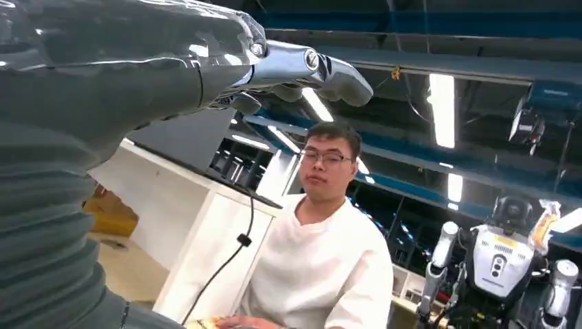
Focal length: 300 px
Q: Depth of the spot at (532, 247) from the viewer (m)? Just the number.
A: 0.97
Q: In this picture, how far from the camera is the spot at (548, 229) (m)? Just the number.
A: 0.97
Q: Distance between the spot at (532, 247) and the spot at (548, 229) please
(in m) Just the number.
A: 0.08
